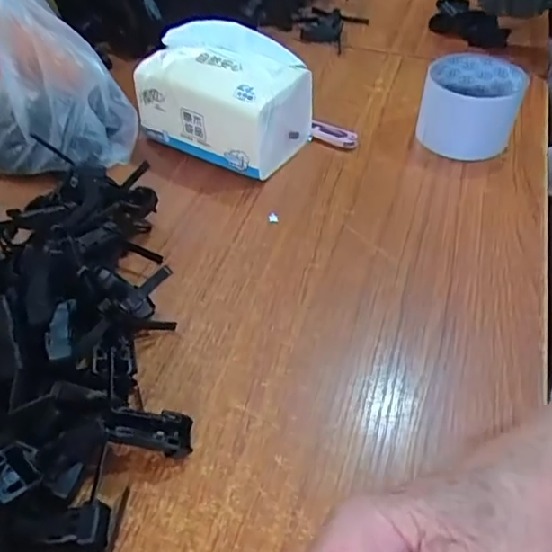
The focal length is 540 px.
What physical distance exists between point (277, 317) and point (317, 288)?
0.041m

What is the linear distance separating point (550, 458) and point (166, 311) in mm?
244

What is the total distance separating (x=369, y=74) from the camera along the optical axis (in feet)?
1.953

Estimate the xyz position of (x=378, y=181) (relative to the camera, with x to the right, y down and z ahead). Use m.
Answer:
(0.089, -0.083, 0.474)

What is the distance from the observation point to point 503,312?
1.221 feet

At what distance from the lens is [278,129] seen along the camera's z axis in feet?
1.481

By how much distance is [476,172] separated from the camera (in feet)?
1.547

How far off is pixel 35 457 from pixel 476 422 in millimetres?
241

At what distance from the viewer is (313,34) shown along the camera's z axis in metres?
0.655

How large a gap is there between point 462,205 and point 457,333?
128 mm

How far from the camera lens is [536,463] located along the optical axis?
20.5 cm

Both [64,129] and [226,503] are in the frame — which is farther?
[64,129]

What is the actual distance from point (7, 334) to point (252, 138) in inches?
9.53

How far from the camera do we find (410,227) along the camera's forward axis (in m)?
0.431

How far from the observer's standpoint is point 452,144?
56.6 cm

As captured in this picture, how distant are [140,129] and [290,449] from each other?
332mm

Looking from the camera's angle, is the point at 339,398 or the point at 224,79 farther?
the point at 224,79

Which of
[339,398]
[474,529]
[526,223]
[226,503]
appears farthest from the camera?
[526,223]

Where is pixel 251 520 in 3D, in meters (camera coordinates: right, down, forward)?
(-0.013, 0.125, 0.277)

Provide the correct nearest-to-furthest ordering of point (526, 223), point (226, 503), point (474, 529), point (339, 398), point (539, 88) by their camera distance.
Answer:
point (474, 529) < point (226, 503) < point (339, 398) < point (526, 223) < point (539, 88)

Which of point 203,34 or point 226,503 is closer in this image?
point 226,503

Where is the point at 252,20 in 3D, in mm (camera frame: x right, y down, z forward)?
(-30, -325, 691)

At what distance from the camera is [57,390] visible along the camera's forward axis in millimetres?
293
